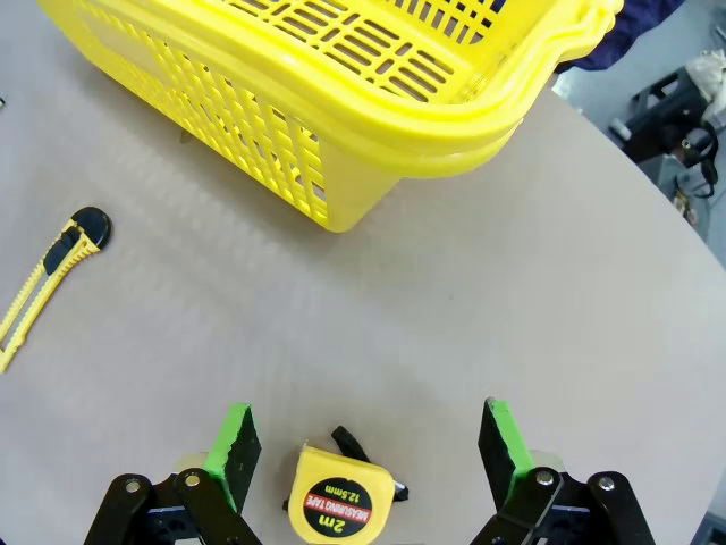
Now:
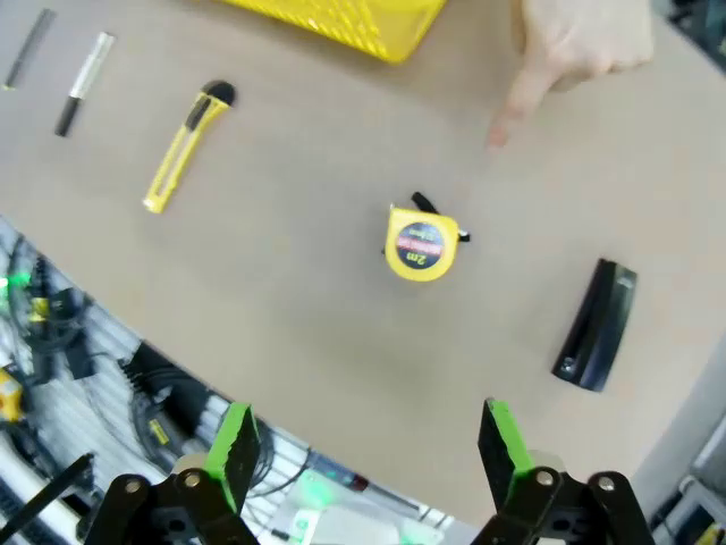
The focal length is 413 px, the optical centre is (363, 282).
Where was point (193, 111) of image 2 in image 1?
[55, 247]
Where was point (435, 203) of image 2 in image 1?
[363, 444]
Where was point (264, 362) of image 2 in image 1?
out of view
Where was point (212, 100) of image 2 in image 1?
[81, 235]
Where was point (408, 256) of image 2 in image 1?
[321, 520]
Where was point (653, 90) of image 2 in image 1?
[651, 283]
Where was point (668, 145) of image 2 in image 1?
[660, 352]
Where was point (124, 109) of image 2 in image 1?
out of view
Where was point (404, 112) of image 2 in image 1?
[336, 307]
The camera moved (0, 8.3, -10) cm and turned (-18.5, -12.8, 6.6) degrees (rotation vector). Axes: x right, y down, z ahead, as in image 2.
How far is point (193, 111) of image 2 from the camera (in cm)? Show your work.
Same point in image 1: (55, 247)
Lens distortion: too large to triangulate
Depth ≈ 35.2 cm
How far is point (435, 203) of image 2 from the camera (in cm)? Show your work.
Same point in image 1: (363, 444)
Lens distortion: too large to triangulate
Depth ≈ 35.3 cm
